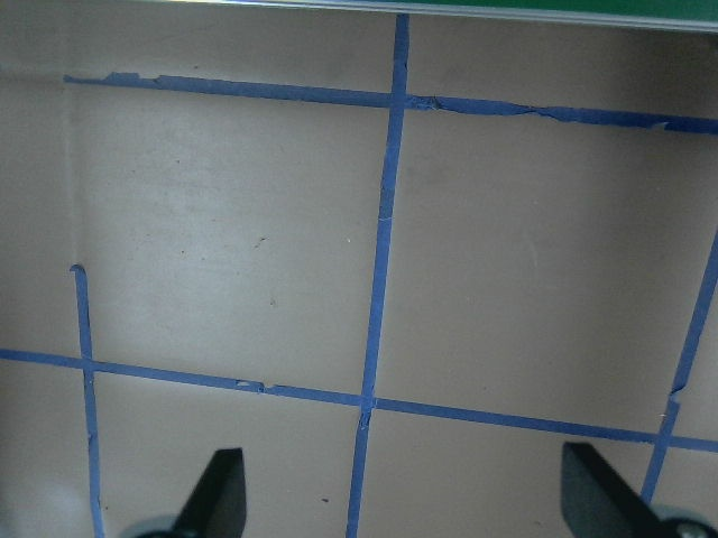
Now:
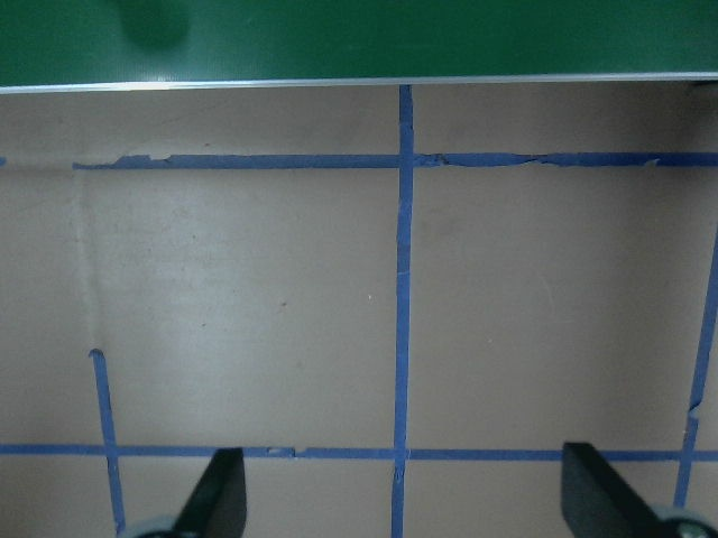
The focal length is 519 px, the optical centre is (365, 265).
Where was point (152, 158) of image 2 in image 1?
[140, 77]
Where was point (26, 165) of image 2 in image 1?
[19, 73]
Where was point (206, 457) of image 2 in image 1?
[178, 383]
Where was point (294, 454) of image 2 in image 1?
[262, 389]
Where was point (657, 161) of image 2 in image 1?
[666, 125]
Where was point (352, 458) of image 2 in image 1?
[319, 401]
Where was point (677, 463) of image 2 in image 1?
[651, 446]
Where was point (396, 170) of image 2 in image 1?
[386, 111]
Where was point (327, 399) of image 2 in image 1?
[298, 339]
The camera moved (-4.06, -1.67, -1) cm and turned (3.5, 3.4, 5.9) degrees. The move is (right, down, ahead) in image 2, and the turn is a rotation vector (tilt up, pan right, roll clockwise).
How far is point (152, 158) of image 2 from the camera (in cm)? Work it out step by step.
Same point in image 1: (140, 77)
Lens distortion: small
Without the rotation = (140, 77) rotated by (-3.5, -3.4, -5.9) degrees = (90, 133)
Shift in x = 90 - 152 = -62 px
Pixels from centre = 90 - 365 = -275 px
Depth = (focal length * move right - pixels from centre * move ahead) / shift = (519 * (-4.06) - (-275) * (-1)) / (-62) = (-2107.14 - 275) / (-62) = -2382.14 / (-62) = 38.4 cm
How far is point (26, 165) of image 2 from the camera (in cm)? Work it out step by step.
Same point in image 1: (19, 73)
Lens distortion: small
Without the rotation = (19, 73) rotated by (-3.5, -3.4, -5.9) degrees = (-37, 139)
Shift in x = -37 - 26 = -63 px
Pixels from centre = -37 - 365 = -402 px
Depth = (focal length * move right - pixels from centre * move ahead) / shift = (519 * (-4.06) - (-402) * (-1)) / (-63) = (-2107.14 - 402) / (-63) = -2509.14 / (-63) = 39.8 cm
